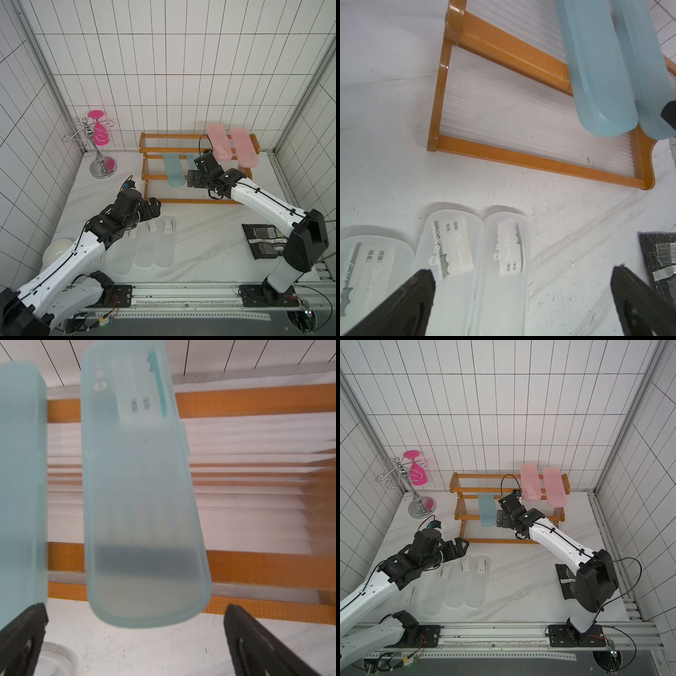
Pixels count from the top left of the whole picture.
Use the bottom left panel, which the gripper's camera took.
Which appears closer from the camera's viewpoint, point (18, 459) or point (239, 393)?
point (18, 459)

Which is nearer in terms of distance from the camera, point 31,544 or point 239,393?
point 31,544

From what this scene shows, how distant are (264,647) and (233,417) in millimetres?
146

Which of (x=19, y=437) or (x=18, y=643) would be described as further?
(x=19, y=437)

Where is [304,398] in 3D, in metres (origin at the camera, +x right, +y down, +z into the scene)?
(0.106, -0.081, 0.170)

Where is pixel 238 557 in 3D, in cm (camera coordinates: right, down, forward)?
(4.4, 3.0, 13.1)

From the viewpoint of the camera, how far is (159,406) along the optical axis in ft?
0.48

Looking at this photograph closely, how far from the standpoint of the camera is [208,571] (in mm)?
119

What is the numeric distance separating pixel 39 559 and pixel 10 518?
0.03 metres

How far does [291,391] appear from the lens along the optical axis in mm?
171

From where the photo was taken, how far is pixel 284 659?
70 mm

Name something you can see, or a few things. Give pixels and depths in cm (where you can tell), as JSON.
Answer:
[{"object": "shelf", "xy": [281, 570], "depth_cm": 13.1}, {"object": "labelled teal-blue pencil case", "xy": [141, 514]}]

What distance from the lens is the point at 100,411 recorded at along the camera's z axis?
0.14 meters

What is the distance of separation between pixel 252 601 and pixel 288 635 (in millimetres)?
67

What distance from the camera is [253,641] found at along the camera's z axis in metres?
0.08

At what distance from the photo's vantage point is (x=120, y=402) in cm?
14.1

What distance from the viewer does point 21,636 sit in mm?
67

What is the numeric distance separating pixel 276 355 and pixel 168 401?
0.32 m
